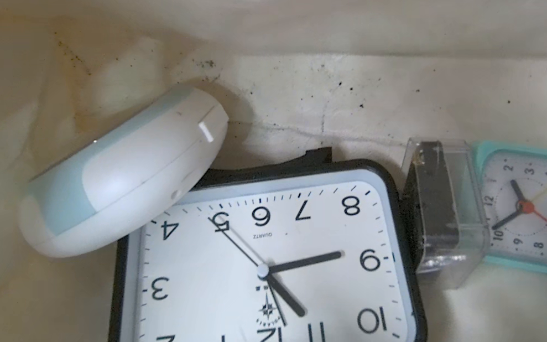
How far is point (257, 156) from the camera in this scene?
233 mm

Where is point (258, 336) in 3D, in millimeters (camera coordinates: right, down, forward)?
(-7, 74, 177)

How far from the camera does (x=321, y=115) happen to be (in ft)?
0.738

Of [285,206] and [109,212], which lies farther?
[285,206]

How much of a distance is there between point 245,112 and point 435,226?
127 millimetres

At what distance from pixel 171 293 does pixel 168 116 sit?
3.23 inches

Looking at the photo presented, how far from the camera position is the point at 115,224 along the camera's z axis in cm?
16.6

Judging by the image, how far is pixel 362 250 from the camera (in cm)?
18.5

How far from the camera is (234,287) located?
188mm

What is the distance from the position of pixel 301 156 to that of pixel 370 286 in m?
0.079

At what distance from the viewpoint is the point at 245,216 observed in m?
0.201

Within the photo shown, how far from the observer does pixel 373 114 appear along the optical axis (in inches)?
8.64

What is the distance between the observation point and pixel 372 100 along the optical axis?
218 millimetres

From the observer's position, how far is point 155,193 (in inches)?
6.65

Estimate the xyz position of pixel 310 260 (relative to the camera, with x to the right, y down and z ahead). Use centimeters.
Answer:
(1.9, 4.2, 18.6)

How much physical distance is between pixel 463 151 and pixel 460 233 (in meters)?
0.040

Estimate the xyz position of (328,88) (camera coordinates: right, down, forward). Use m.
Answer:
(0.034, -0.046, 0.222)

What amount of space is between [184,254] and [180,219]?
0.018 m

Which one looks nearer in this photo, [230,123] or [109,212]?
[109,212]

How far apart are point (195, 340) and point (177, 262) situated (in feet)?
0.123
